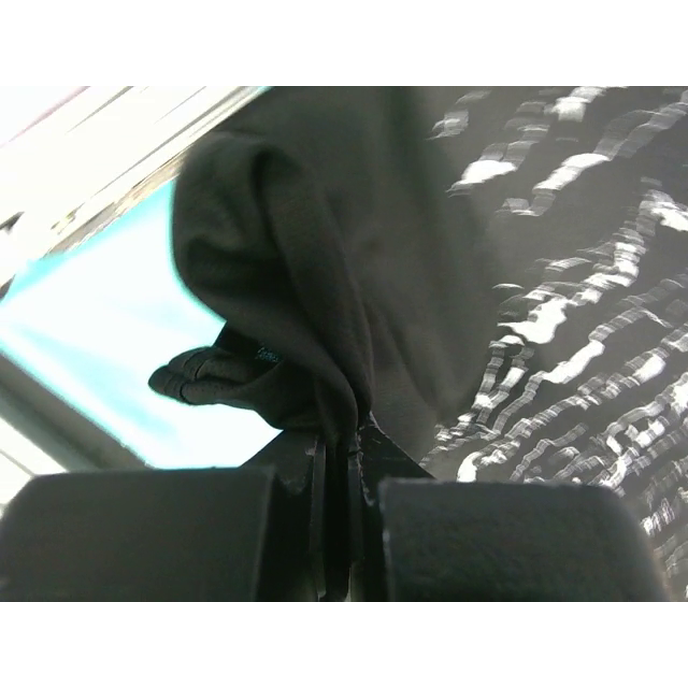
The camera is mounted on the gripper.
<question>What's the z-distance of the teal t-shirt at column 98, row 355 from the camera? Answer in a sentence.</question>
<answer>The picture puts the teal t-shirt at column 98, row 355 at a depth of 244 millimetres.</answer>
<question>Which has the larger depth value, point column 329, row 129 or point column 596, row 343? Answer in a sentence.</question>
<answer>Checking point column 329, row 129 against point column 596, row 343, the farther from the camera turns out to be point column 596, row 343.</answer>
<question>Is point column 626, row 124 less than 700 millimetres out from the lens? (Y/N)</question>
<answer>Y</answer>
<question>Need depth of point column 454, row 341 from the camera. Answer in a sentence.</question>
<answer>From where the picture was taken, point column 454, row 341 is about 305 millimetres away.</answer>
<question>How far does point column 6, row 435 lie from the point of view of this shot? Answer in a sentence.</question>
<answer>Judging by eye, point column 6, row 435 is 251 millimetres from the camera.</answer>
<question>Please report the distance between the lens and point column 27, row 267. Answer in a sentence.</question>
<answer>In camera coordinates, point column 27, row 267 has a depth of 226 millimetres.</answer>
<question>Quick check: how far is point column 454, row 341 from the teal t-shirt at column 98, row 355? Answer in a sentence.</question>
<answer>The actual distance between point column 454, row 341 and the teal t-shirt at column 98, row 355 is close to 232 millimetres.</answer>
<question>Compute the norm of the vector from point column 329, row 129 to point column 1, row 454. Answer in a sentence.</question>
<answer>Point column 329, row 129 and point column 1, row 454 sit about 273 millimetres from each other.</answer>
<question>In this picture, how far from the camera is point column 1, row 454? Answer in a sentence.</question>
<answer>From the lens, point column 1, row 454 is about 250 millimetres away.</answer>
